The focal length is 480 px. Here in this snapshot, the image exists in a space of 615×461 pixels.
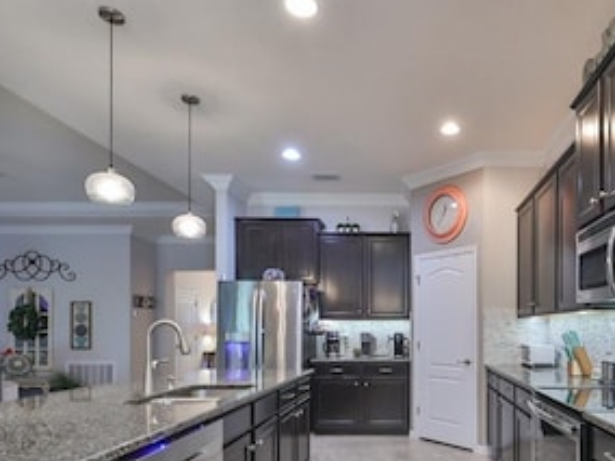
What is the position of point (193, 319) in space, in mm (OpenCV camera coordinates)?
(-1849, 1690, 9549)

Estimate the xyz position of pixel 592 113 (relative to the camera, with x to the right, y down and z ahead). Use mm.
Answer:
(1451, -610, 2282)

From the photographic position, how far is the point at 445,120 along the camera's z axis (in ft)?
13.4

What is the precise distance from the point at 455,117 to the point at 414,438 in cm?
335

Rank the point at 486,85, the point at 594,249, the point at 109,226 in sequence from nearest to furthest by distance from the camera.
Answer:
the point at 594,249 < the point at 486,85 < the point at 109,226

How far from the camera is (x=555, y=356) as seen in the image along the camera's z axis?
352 cm

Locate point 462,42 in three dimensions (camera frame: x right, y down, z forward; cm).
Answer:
(97, -112, 299)

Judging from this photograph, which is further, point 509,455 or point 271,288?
point 271,288

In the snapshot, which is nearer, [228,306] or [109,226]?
[228,306]

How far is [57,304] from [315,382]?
564 cm

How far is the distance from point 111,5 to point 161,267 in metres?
7.53

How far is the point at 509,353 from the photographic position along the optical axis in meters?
4.32

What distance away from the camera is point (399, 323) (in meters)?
6.02

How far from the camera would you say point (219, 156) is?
555cm

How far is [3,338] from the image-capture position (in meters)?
9.76

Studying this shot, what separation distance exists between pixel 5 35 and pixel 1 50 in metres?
0.23

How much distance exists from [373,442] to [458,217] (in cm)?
258

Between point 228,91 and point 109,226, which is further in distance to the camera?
point 109,226

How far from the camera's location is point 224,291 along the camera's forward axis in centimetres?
567

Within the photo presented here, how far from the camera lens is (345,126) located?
443 centimetres

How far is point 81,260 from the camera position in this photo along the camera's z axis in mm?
9565

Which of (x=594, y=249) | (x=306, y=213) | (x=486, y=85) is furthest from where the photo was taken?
(x=306, y=213)

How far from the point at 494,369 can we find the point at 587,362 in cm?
94
